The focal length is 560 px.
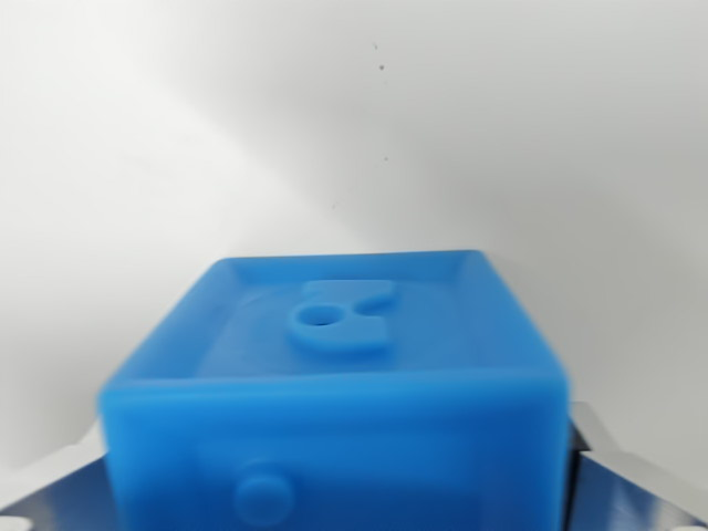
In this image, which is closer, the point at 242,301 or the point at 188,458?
the point at 188,458

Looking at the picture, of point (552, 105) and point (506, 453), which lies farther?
point (552, 105)

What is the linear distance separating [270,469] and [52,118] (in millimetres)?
79

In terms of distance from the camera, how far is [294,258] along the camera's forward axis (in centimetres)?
11.2

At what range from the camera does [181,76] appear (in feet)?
0.343

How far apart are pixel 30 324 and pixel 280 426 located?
3.00 inches

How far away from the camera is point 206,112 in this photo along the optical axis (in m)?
0.106

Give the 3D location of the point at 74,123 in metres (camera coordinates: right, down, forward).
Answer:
(-0.055, -0.027, 0.107)

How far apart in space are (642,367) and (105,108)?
12.0 cm

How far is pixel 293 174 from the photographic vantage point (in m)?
0.109

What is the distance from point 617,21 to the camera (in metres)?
0.101

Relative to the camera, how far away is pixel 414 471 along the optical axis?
0.244 feet

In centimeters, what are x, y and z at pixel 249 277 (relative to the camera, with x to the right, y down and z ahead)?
(-2.2, 0.2, 11.1)

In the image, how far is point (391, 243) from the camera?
11.3cm

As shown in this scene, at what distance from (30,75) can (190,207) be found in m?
0.037

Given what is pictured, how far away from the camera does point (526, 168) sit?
10.8 cm

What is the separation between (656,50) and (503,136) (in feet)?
0.100

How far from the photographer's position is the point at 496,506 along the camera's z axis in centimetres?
7.8

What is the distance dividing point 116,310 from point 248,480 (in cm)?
6.0

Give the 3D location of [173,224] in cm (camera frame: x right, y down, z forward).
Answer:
(-3.8, -0.9, 11.2)

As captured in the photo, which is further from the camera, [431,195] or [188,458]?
[431,195]
